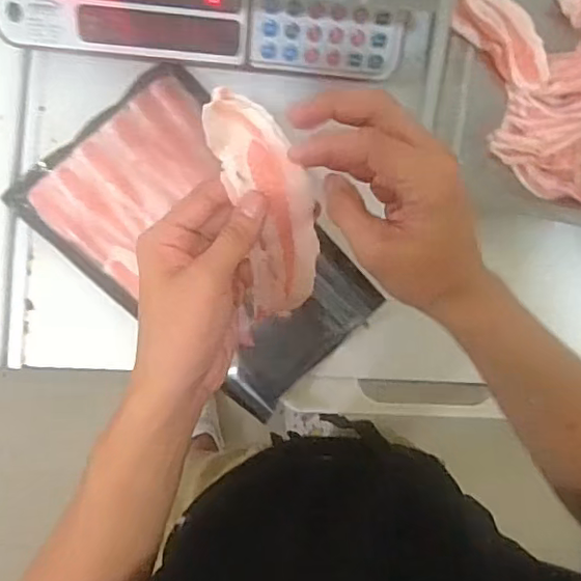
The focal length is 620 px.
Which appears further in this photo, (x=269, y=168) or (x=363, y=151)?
(x=269, y=168)

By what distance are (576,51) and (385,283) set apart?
1.299 feet

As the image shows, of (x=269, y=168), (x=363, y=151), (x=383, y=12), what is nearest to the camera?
(x=363, y=151)

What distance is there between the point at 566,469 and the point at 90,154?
45.2 cm

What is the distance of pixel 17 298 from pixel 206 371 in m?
0.257

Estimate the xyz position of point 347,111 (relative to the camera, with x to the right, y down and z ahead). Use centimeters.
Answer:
(3.3, -10.2, 35.7)

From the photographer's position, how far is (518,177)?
59.8 cm

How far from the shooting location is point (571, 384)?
39.5cm

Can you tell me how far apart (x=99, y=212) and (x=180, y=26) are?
173mm

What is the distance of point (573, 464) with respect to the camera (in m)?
0.425

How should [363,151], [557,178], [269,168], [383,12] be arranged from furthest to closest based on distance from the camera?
[557,178] > [383,12] > [269,168] > [363,151]

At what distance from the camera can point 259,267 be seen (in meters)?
0.403

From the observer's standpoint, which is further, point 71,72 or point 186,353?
point 71,72

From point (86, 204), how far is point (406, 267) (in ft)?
1.002

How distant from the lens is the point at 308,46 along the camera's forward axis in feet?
1.792

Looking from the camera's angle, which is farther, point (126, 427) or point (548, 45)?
point (548, 45)

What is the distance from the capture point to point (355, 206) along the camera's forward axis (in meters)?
0.363

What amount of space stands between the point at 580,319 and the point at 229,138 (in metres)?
0.415

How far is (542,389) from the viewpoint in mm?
399

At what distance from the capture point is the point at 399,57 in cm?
55.6

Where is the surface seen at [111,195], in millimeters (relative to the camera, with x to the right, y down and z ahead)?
(-154, -81, 538)

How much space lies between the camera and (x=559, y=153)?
57.7cm

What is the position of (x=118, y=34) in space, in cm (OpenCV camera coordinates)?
(-14.6, -21.8, 53.9)
